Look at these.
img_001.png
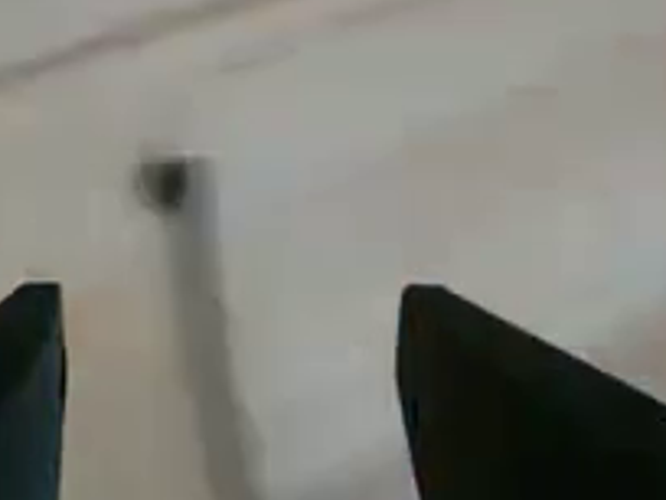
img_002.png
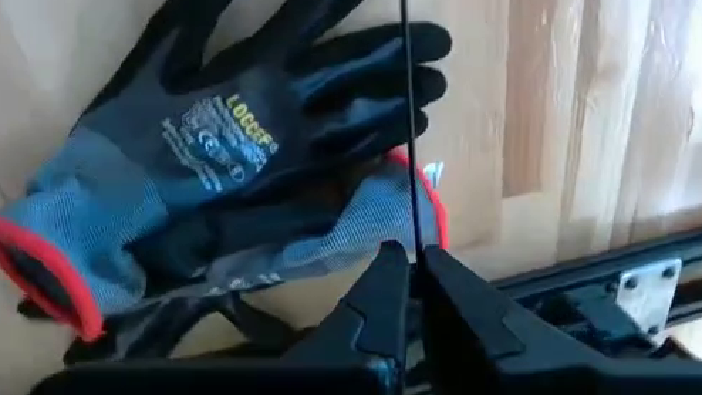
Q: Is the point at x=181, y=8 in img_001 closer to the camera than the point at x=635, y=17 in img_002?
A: Yep
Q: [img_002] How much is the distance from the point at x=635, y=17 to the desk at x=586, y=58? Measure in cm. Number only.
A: 3.6
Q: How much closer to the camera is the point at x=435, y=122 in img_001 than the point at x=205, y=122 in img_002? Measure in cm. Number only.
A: 3.8
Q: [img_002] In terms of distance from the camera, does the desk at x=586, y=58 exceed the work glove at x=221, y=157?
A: Yep
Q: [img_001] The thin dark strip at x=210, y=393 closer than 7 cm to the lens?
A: Nope
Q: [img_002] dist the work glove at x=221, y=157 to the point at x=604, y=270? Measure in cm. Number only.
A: 25.9
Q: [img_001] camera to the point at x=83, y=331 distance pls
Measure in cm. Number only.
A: 14.6
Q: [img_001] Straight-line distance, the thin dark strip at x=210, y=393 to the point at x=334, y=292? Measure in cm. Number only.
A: 2.4
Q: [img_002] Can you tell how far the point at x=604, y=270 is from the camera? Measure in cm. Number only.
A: 30.6
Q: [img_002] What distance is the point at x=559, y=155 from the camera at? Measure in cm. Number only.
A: 27.9
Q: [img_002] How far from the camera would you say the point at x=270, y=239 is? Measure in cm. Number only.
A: 19.9
